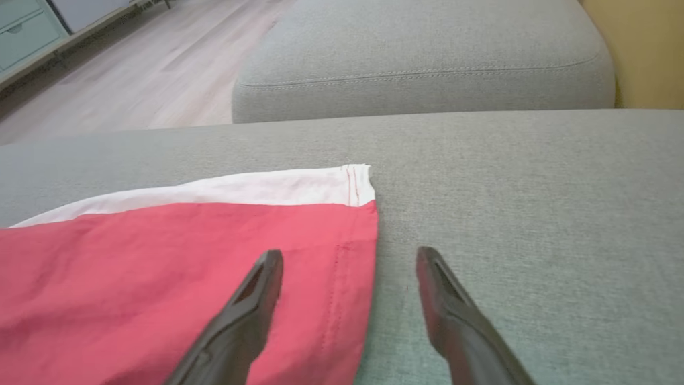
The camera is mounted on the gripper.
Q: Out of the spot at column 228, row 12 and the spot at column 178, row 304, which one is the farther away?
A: the spot at column 228, row 12
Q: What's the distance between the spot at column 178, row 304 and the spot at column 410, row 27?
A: 0.49 meters
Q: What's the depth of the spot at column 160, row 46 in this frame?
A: 2.06 meters
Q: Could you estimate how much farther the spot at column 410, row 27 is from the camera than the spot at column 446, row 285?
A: 0.42 meters
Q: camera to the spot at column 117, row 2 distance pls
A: 2.33 meters
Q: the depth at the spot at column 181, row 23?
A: 2.35 meters
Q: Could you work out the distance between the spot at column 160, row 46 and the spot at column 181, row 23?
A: 0.40 meters
